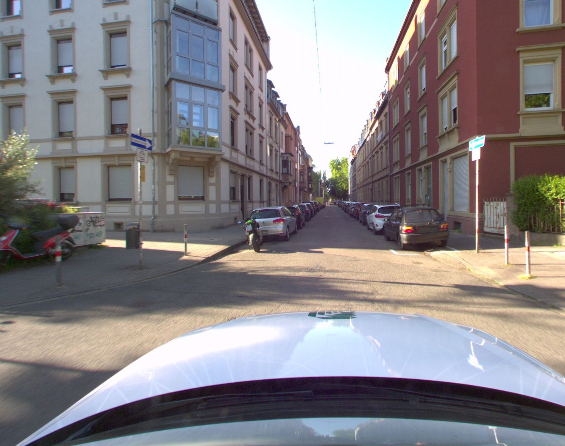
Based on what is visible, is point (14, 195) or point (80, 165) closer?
point (14, 195)

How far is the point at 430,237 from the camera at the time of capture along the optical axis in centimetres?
860

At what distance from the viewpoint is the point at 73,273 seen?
24.2 ft

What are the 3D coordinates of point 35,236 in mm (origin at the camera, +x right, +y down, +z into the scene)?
(-5947, 274, 8223)

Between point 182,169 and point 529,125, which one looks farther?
point 182,169

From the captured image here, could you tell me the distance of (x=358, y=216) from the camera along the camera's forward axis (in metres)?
23.7

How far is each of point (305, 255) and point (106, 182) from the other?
41.2ft

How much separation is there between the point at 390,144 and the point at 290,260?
23100 mm

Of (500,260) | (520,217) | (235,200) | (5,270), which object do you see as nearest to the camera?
(500,260)

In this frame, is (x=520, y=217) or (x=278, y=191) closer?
(x=520, y=217)

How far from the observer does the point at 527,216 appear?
28.2 ft

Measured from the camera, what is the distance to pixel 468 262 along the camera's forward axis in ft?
22.6

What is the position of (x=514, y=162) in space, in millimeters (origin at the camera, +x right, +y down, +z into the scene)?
(9096, -2282, 9898)

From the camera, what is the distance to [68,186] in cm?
1704

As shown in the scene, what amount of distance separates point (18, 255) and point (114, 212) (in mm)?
8591

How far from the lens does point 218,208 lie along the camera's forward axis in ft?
54.3

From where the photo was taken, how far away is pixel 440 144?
14037mm

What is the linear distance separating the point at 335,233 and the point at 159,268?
832cm

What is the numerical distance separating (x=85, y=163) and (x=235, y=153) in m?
7.58

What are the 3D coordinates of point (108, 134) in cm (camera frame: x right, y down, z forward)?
(-850, -442, 1572)

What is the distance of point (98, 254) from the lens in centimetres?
941

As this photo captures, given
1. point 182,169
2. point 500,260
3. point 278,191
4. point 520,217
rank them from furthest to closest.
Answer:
point 278,191
point 182,169
point 520,217
point 500,260

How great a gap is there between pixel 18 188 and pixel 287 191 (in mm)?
32834
